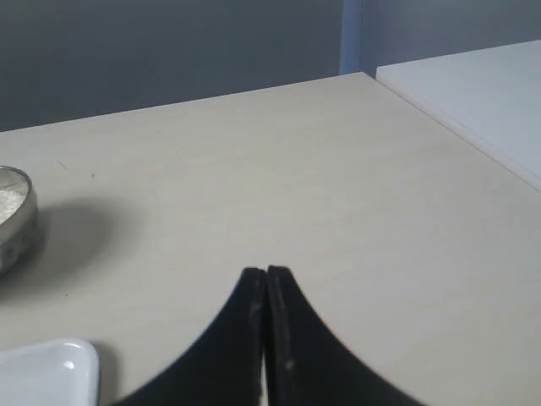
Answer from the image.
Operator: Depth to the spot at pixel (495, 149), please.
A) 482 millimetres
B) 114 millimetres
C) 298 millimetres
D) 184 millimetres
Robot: A
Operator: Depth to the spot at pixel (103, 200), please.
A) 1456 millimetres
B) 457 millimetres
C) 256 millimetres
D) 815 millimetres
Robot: B
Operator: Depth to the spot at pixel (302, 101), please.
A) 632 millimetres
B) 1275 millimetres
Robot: A
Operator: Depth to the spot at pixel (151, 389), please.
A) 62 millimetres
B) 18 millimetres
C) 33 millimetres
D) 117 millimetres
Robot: A
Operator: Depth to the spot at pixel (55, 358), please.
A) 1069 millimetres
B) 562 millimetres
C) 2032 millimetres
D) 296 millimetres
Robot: D
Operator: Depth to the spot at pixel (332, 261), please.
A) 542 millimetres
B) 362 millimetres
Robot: B
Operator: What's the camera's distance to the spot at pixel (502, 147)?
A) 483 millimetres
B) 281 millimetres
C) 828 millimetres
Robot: A
